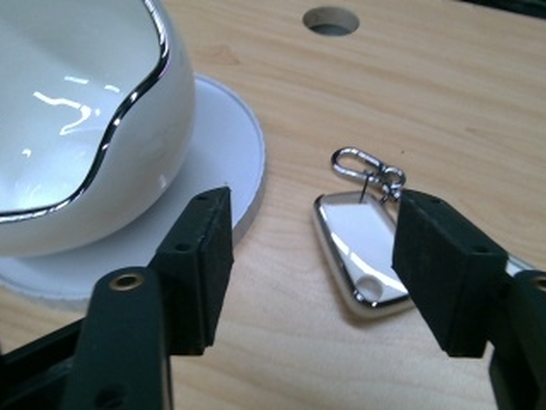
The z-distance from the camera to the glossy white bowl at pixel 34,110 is 204 mm.
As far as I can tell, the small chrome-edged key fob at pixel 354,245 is 178 mm from the camera.
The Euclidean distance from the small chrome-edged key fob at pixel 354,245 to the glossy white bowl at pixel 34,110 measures 184 mm.
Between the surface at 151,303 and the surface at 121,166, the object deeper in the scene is the surface at 121,166.
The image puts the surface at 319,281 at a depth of 185 mm.
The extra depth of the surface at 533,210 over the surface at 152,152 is 66 mm.
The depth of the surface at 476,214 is 206 mm.
